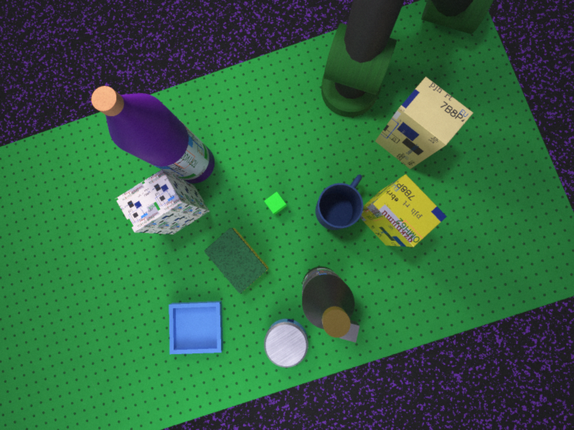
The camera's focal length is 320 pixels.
Checking: how far is the spot at pixel 338,67 from my camera right now?
Options: 27.7 cm | 53.9 cm
53.9 cm
What's the 3D distance the tray seen at 196,327 to the bottle seen at 327,301?
Options: 36.5 cm | 20.4 cm
36.5 cm
So how far away from us is the cube seen at 275,203 in this picture?
Options: 30.4 cm | 63.3 cm | 14.6 cm | 132.0 cm
63.3 cm
In terms of distance from the camera, does the spot at pixel 64,130 exceed the bottle seen at 327,301?
Options: Yes | No
Yes
Range to the spot at pixel 280,342?
Options: 36.7 cm | 100.8 cm | 60.8 cm
60.8 cm
Of the spot at pixel 194,216 and the spot at pixel 427,145, which is a longer way from the camera?
Options: the spot at pixel 427,145 | the spot at pixel 194,216
the spot at pixel 194,216
